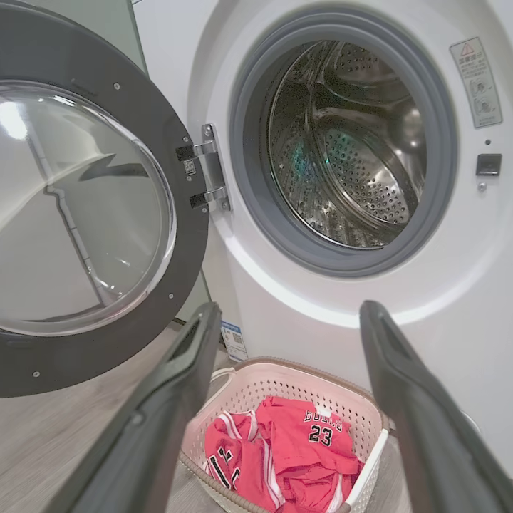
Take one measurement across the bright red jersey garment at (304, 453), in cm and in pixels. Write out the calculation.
Physical size ≈ 12.4 cm
Endpoints: (273, 462), (351, 440)
Size in pixels = √((351 − 273)² + (462 − 440)²) = 81 px
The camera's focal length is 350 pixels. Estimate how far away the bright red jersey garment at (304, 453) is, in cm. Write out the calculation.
Distance = focal length × physical size / size in pixels = 350 × 12.4 / 81 = 53.6 cm
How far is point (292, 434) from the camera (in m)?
0.55
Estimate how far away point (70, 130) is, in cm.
42.0
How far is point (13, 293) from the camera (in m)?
0.41
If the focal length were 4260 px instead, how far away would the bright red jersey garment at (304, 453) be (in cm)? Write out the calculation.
Distance = focal length × physical size / size in pixels = 4260 × 12.4 / 81 = 652.1 cm
